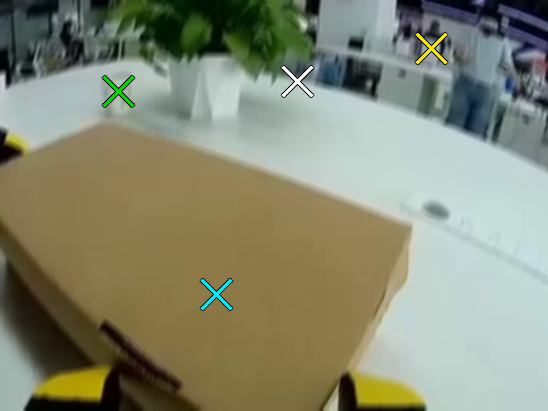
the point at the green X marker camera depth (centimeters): 60.6
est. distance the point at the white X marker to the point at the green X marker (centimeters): 65.8
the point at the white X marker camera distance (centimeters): 109.4
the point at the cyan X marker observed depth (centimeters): 12.2
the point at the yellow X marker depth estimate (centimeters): 429.1
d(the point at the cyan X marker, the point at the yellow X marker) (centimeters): 540.6
